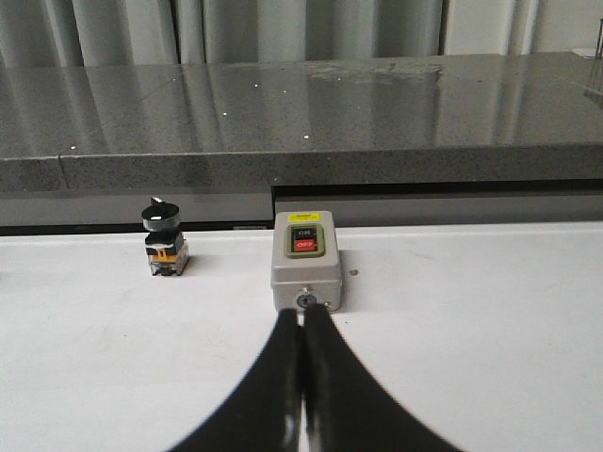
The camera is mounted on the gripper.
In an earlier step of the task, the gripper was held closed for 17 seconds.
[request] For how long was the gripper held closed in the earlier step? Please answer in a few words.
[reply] 17 seconds
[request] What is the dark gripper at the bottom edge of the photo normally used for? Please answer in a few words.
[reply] Grasping and moving objects
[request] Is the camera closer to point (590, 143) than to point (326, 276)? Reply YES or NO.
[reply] NO
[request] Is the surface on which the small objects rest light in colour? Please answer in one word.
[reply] Yes
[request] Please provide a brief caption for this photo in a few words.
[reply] Gripper facing two small objects on a white surface
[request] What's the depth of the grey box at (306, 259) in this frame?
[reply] 390mm
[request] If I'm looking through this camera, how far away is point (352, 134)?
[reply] 548mm
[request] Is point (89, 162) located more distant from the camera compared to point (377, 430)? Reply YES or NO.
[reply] YES
